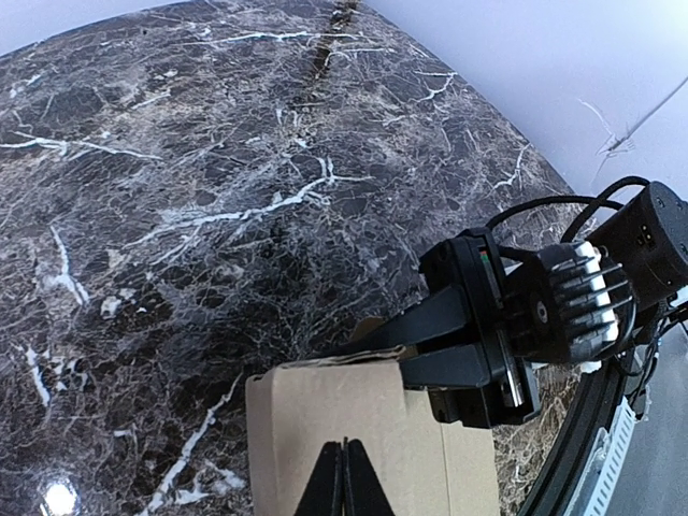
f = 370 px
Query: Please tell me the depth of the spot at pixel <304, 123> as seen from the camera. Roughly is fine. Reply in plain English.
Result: Seen from the camera, the spot at pixel <304, 123> lies at a depth of 14 inches.
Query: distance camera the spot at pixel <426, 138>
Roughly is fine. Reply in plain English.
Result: In camera coordinates, the spot at pixel <426, 138> has a depth of 16 inches.
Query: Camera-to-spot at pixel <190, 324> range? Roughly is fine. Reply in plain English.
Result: From where the picture was taken, the spot at pixel <190, 324> is about 9 inches away.
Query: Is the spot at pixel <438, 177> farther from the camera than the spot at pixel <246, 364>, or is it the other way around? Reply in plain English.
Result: For the spot at pixel <438, 177> versus the spot at pixel <246, 364>, the deeper object is the spot at pixel <438, 177>.
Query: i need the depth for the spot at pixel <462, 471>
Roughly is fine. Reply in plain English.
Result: From where the picture was taken, the spot at pixel <462, 471> is about 8 inches away.
